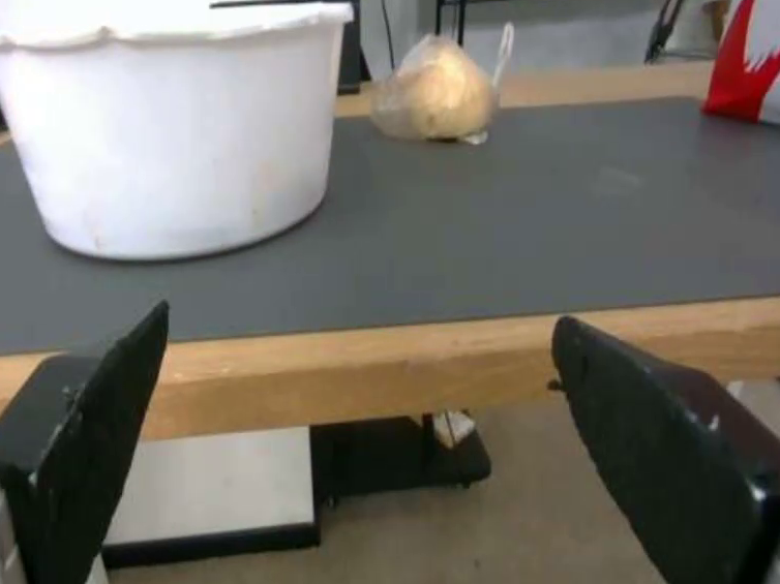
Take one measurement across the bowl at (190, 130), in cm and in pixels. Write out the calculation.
Actual size ≈ 18.3 cm
Edge pixels: (16, 147), (333, 117)
Size in pixels = √((333 − 16)² + (147 − 117)²) = 318 px
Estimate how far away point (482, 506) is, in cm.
127.7
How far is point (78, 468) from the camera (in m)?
0.089
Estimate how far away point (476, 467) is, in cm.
128.4
